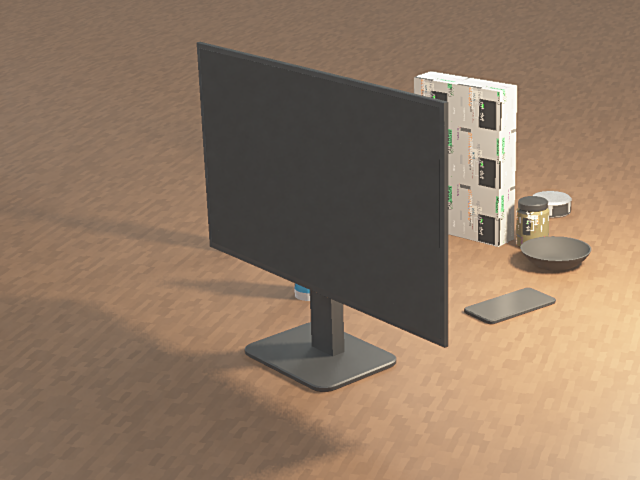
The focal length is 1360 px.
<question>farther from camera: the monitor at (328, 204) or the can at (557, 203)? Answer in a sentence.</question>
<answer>Measured from the camera, the farther of the monitor at (328, 204) and the can at (557, 203) is the can.</answer>
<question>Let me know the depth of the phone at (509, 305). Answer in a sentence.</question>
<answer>Looking through the camera, the phone at (509, 305) is about 2.39 m away.</answer>
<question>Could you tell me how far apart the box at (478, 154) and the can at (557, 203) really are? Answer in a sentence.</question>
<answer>The Euclidean distance from the box at (478, 154) to the can at (557, 203) measures 0.27 m.</answer>
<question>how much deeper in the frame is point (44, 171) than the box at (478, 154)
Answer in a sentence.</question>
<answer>The depth of point (44, 171) exceeds that of the box at (478, 154) by 0.62 m.</answer>
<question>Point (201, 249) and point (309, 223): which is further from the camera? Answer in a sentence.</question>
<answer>Comparing how far point (201, 249) and point (309, 223) are from the camera, the farther is point (201, 249).</answer>
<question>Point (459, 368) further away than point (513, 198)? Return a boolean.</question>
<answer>false</answer>
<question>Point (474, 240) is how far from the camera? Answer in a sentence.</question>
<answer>Seen from the camera, point (474, 240) lies at a depth of 2.73 m.</answer>
